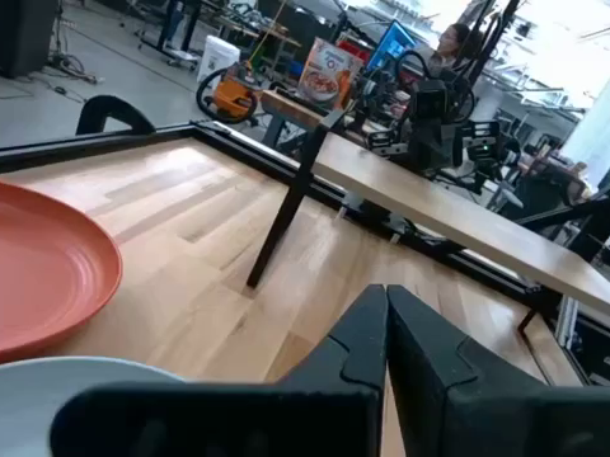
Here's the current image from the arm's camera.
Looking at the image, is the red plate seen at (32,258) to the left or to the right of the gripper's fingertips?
left
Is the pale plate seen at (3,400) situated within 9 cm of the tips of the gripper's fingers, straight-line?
no
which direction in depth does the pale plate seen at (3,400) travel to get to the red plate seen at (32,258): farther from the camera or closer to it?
farther
